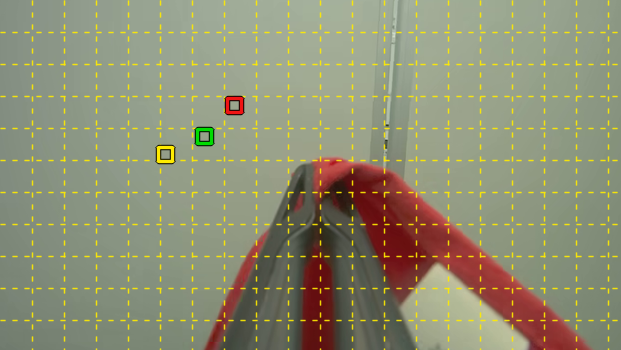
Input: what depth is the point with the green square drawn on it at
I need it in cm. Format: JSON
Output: {"result_cm": 56.1}
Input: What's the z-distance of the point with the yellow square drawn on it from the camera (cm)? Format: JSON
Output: {"result_cm": 55.1}
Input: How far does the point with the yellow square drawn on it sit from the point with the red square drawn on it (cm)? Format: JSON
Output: {"result_cm": 15.5}
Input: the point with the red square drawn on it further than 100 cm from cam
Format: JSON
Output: {"result": false}
